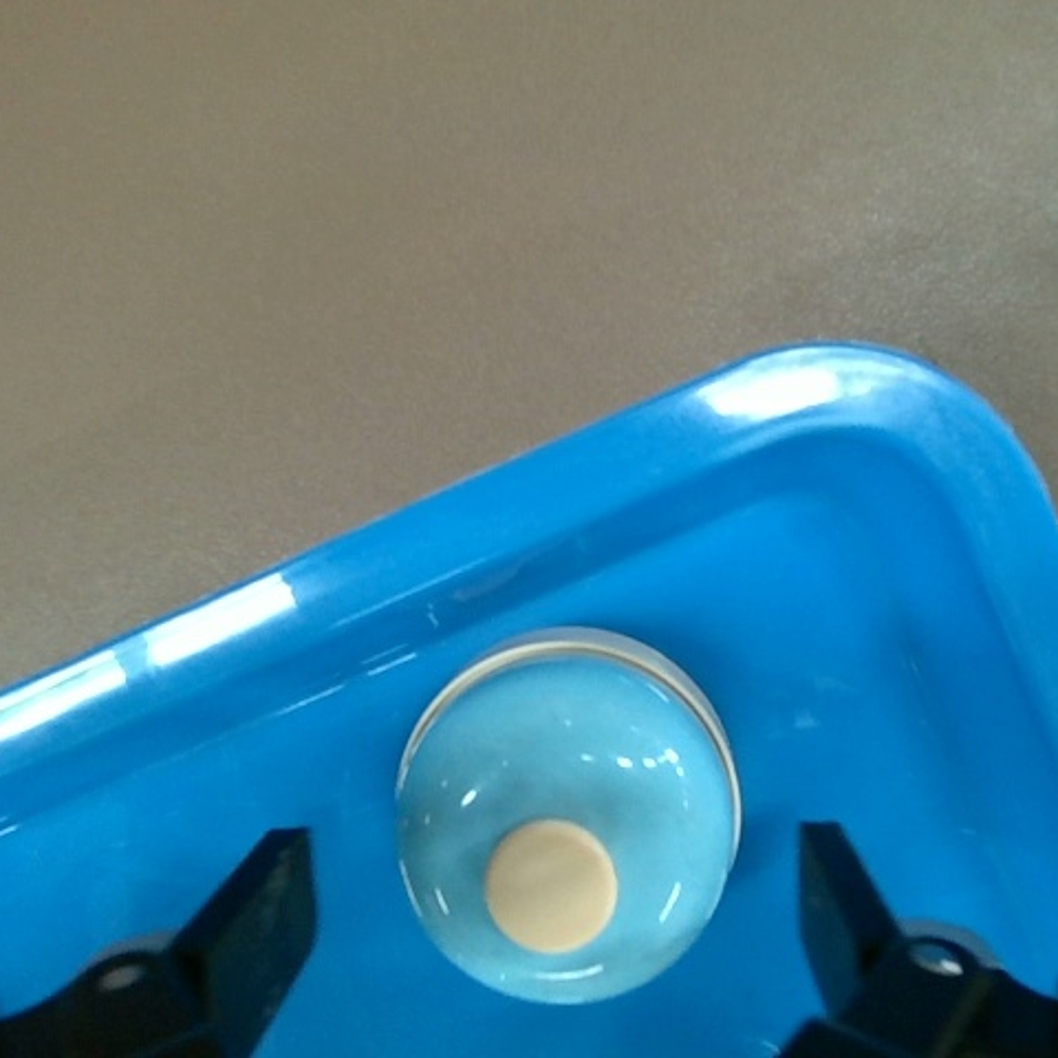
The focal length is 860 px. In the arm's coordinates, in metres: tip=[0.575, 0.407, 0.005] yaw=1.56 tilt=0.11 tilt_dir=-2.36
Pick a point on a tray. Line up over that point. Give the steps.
Tray: at (814, 523)
Where the gripper would land: (555, 842)
Gap right in the picture ≈ 0.050 m
Gap up in the picture ≈ 0.061 m
Picture right, in the arm's axes = (cos(yaw), sin(yaw)) = (cos(1.56), sin(1.56)) = (0.011, 1.000)
Picture up, in the arm's axes = (-sin(yaw), cos(yaw)) = (-1.000, 0.011)
Move = gap right × picture right + gap up × picture up = 0.050 × (0.011, 1.000) + 0.061 × (-1.000, 0.011) = (-0.060, 0.051) m
Target = tip + move = (0.575, 0.407) + (-0.060, 0.051) = (0.515, 0.458) m
Length of the move = √((-0.060)² + 0.051²) = 0.079 m
Lined up already (within 0.02 m)? 0.079 ≥ 0.02, so no
